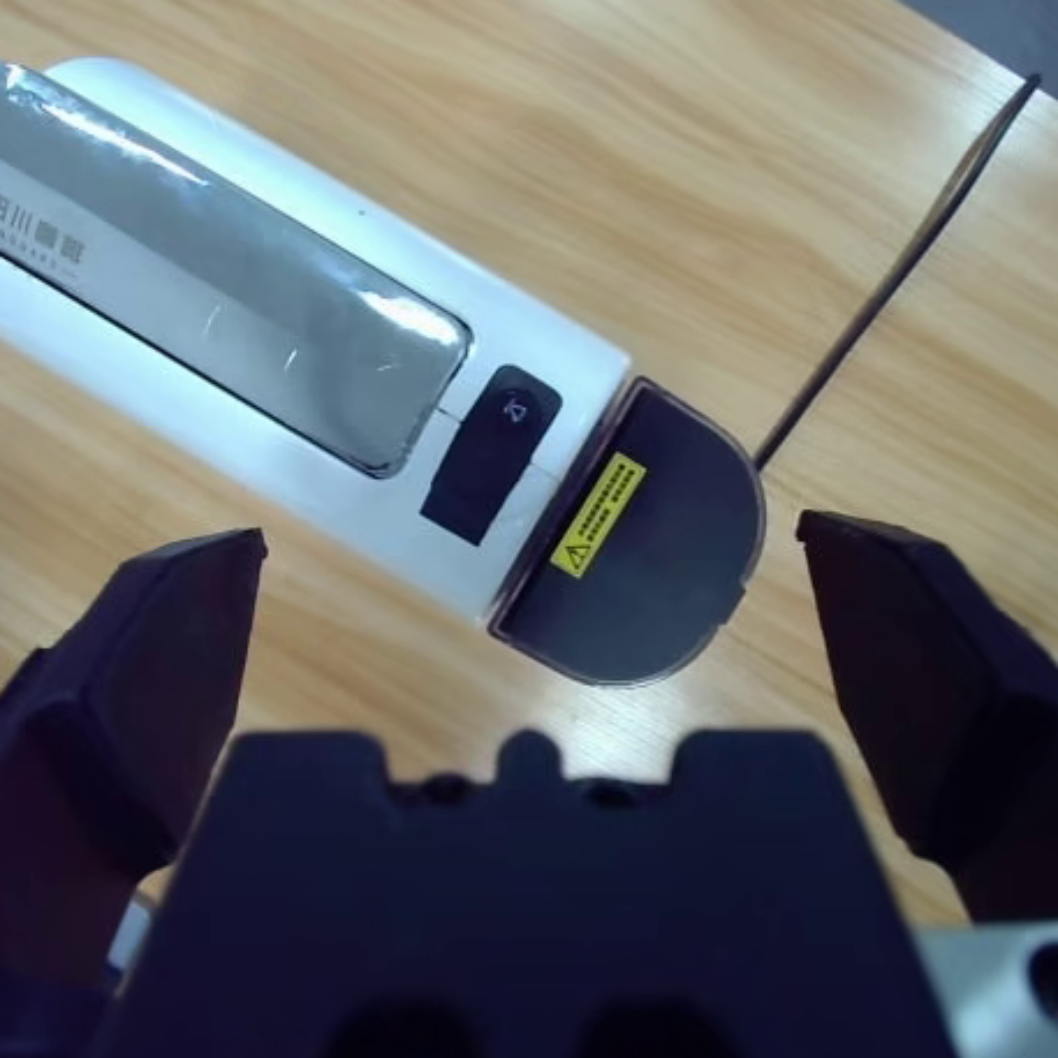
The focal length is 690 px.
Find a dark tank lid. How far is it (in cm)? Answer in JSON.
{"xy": [649, 538], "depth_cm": 24.0}
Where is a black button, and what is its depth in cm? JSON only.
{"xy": [487, 443], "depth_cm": 18.7}
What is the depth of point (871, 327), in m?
0.402
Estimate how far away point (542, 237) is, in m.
0.407
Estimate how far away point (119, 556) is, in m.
0.415
